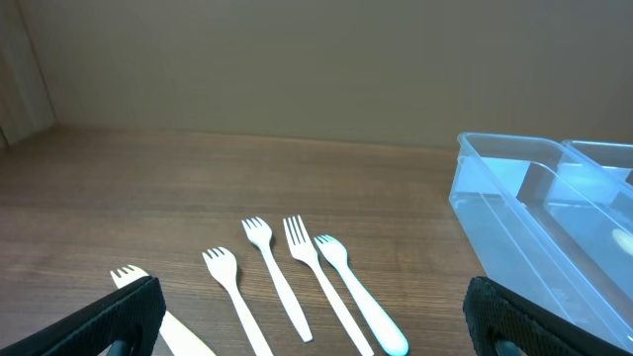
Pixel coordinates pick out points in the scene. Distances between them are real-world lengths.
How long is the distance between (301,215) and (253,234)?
2.86 inches

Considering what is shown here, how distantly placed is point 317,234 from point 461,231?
180 millimetres

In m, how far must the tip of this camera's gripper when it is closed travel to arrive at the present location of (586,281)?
0.211

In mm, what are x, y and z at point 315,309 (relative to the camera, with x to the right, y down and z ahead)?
(-2, 119, 292)

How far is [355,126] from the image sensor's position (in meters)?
0.613

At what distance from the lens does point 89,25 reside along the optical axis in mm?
550

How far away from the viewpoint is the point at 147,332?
0.285 ft

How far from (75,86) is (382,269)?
2.126 ft

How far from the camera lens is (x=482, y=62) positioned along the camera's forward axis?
54.1cm

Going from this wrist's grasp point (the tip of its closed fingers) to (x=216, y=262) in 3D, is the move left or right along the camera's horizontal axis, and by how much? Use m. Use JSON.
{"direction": "left", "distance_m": 0.101}

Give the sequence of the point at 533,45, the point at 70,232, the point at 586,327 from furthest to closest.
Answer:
the point at 533,45 > the point at 70,232 > the point at 586,327

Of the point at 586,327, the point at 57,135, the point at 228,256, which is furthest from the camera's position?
the point at 57,135

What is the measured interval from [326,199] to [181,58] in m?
0.372

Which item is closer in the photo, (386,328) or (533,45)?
(386,328)

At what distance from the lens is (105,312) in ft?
0.231

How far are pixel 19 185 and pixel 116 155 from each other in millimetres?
128

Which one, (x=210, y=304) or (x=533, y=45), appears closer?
(x=210, y=304)

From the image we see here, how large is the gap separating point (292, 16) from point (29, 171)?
46.6 cm

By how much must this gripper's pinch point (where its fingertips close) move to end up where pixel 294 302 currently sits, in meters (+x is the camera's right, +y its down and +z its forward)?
(-0.020, 0.080, 0.200)

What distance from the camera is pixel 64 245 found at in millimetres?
342

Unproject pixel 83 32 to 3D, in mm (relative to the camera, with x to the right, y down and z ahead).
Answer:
(-409, -257, 556)

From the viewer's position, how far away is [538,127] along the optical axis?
0.592m

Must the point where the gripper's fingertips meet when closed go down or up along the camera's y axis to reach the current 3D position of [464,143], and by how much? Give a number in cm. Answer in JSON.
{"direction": "up", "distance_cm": 7.8}

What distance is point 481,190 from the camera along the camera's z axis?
0.360 meters

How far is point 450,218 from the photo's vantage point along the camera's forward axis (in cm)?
42.4

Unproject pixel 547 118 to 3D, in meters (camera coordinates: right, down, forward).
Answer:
(0.422, -0.111, 0.582)

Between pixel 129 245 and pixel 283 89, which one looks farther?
pixel 283 89
